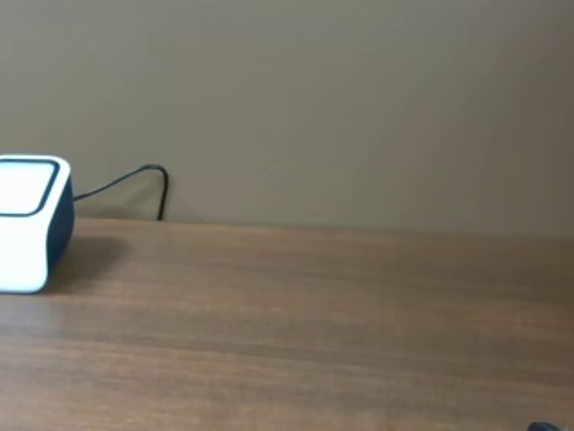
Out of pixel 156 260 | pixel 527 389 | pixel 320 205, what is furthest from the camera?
pixel 320 205

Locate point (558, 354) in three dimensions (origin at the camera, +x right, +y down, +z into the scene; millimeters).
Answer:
(204, 105, 443)

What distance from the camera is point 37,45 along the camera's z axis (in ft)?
1.84

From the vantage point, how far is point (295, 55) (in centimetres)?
56.5

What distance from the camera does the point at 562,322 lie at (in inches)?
19.03

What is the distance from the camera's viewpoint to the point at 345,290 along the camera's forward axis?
0.51 metres

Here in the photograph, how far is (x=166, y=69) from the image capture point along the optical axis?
570 mm

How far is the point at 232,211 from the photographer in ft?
2.07

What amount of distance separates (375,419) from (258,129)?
1.079ft

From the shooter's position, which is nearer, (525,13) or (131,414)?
(131,414)

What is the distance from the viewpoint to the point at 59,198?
0.49 m

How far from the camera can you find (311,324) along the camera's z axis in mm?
460

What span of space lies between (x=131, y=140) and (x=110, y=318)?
0.22m

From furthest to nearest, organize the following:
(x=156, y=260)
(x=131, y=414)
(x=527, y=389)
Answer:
(x=156, y=260) > (x=527, y=389) > (x=131, y=414)

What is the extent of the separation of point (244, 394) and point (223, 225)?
0.28m

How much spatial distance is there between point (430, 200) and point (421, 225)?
0.03 meters

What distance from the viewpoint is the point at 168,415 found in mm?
353

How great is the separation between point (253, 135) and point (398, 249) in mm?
189

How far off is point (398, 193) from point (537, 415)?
293mm

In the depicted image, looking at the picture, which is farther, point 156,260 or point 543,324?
point 156,260

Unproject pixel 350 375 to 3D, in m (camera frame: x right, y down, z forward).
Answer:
(0.044, 0.113, 0.404)

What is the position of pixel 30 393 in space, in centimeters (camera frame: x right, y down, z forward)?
(-17.0, 11.8, 36.3)
